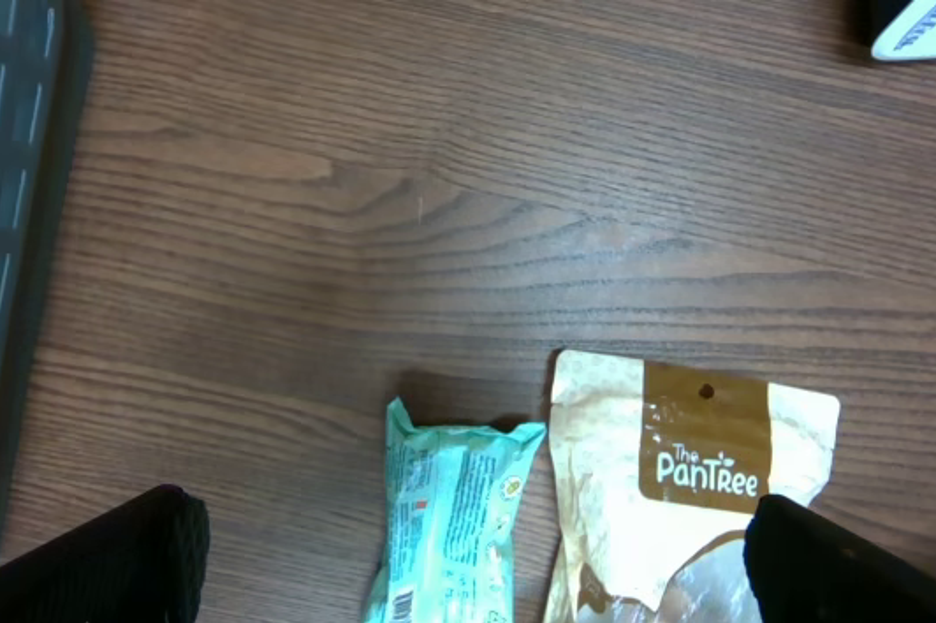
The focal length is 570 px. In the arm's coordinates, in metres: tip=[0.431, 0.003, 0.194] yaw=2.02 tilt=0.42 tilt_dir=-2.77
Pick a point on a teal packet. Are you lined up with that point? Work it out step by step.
Teal packet: at (456, 469)
Going straight down, the gripper lands at: (456, 369)
Gap right in the image ≈ 0.000 m
Gap up in the image ≈ -0.043 m
Image right, in the arm's axes = (cos(yaw), sin(yaw)) = (cos(2.02), sin(2.02)) = (-0.434, 0.901)
Image up, in the arm's axes = (-sin(yaw), cos(yaw)) = (-0.901, -0.434)
Move = gap right × image right + gap up × image up = 0.000 × (-0.434, 0.901) + (-0.043) × (-0.901, -0.434) = (0.039, 0.019) m
New position = tip + move = (0.431, 0.003) + (0.039, 0.019) = (0.470, 0.022) m
Distance to move = √(0.039² + 0.019²) = 0.043 m
Lined up (within 0.02 m)? 0.043 ≥ 0.02, so no
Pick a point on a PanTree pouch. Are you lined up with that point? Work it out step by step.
PanTree pouch: at (678, 440)
Going straight down, the gripper lands at: (456, 369)
Gap right in the image ≈ 0.106 m
Gap up in the image ≈ -0.031 m
Image right, in the arm's axes = (cos(yaw), sin(yaw)) = (cos(2.02), sin(2.02)) = (-0.434, 0.901)
Image up, in the arm's axes = (-sin(yaw), cos(yaw)) = (-0.901, -0.434)
Move = gap right × image right + gap up × image up = 0.106 × (-0.434, 0.901) + (-0.031) × (-0.901, -0.434) = (-0.018, 0.109) m
New position = tip + move = (0.431, 0.003) + (-0.018, 0.109) = (0.413, 0.112) m
Distance to move = √((-0.018)² + 0.109²) = 0.110 m
Lined up (within 0.02 m)? 0.110 ≥ 0.02, so no
